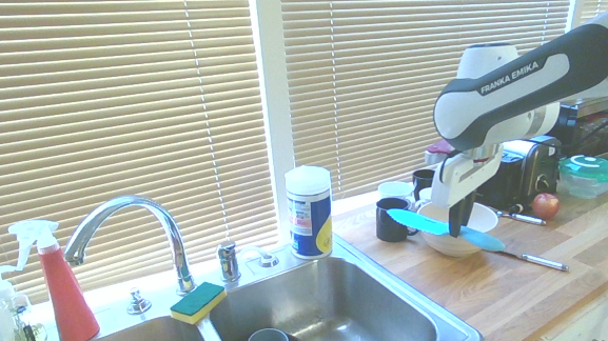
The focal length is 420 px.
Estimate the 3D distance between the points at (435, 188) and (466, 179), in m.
0.073
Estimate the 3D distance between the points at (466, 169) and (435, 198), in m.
0.079
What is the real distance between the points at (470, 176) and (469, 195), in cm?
5.4
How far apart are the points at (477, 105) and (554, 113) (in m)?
0.137
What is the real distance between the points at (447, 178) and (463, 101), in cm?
16.3
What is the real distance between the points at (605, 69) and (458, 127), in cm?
18.1
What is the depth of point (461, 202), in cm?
75.6
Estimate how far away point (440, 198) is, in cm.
68.6
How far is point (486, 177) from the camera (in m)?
0.778
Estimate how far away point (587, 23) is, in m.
0.412
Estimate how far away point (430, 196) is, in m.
0.700
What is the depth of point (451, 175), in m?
0.678
